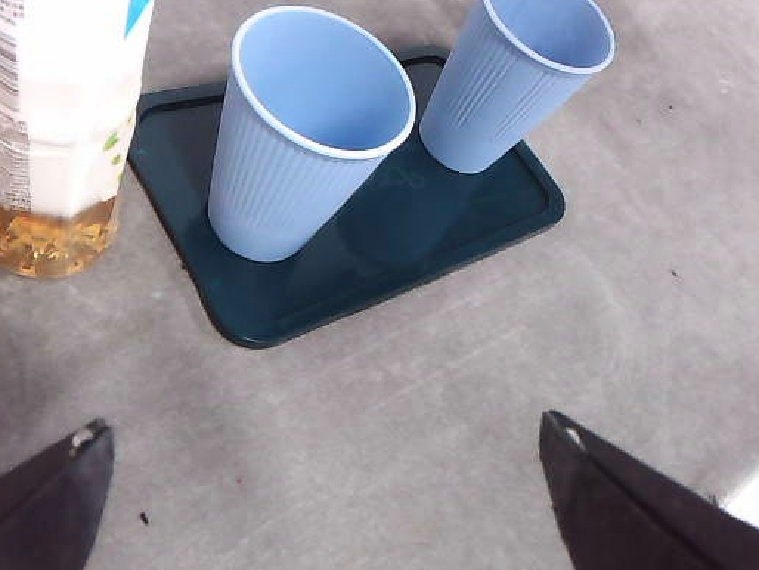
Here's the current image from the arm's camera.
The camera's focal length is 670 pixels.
Along the tool axis, the tray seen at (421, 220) sits beyond the tool tip by 303 mm.
The lateral offset of the tray from the gripper fingertips is 58 mm right.
